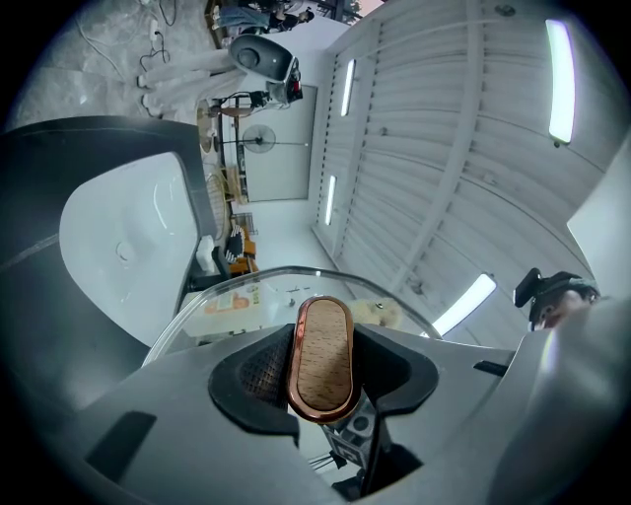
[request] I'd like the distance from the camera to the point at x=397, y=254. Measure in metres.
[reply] The camera is 2.378m from the point at x=397, y=254.
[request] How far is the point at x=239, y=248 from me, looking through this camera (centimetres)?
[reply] Around 319.9cm.
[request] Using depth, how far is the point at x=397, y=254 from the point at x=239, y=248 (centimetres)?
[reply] Roughly 330.5cm in a straight line.
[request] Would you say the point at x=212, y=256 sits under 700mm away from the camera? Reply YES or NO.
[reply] YES
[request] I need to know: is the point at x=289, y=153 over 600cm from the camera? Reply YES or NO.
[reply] NO
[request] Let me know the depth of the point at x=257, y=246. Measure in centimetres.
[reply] Depth: 430.2cm.
